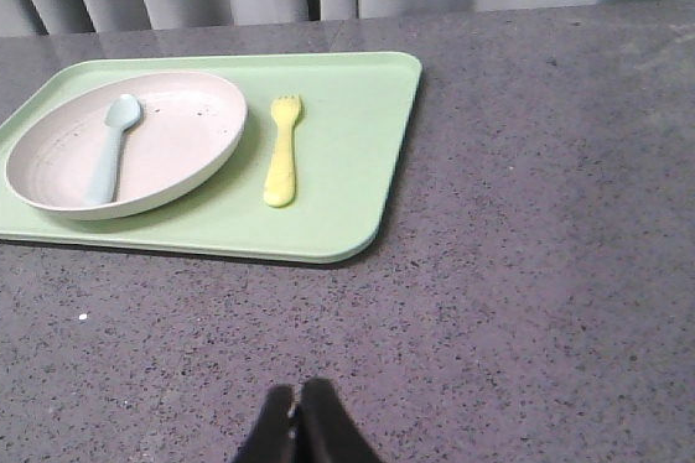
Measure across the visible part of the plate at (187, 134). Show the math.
Physical span ≈ 18.9 cm
Opposite edges: (6, 182), (245, 113)
Span in pixels = √((245 - 6)² + (182 - 113)²) = 249 px
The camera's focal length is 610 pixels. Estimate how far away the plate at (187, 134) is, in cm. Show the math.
Distance = focal length · physical span / span in pixels = 610 · 18.9 / 249 = 46.3 cm
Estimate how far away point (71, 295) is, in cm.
40.3
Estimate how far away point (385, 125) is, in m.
0.48
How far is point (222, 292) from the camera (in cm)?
38.2
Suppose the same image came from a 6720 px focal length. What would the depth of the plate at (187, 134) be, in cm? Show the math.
Distance = focal length · physical span / span in pixels = 6720 · 18.9 / 249 = 510.1 cm
